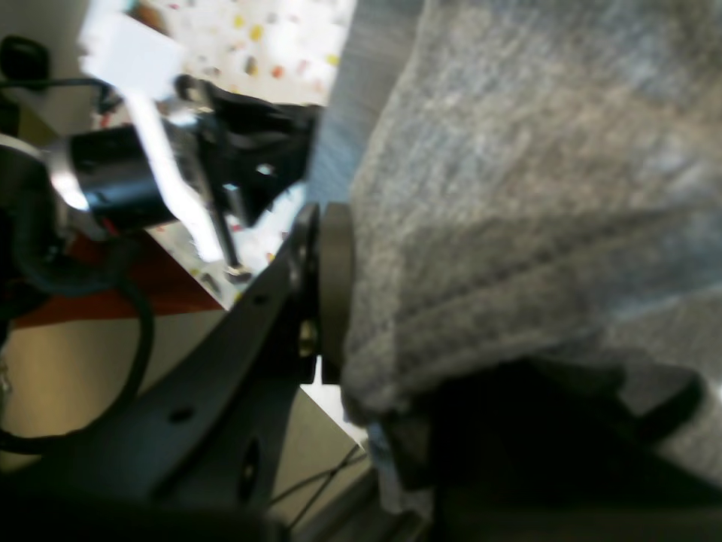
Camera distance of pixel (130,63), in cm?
20.0 centimeters

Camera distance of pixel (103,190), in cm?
21.3 centimeters

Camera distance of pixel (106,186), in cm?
21.3 centimeters

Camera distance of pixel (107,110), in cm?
43.9 centimeters

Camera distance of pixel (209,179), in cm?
20.6 centimeters

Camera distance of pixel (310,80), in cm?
28.3 centimeters

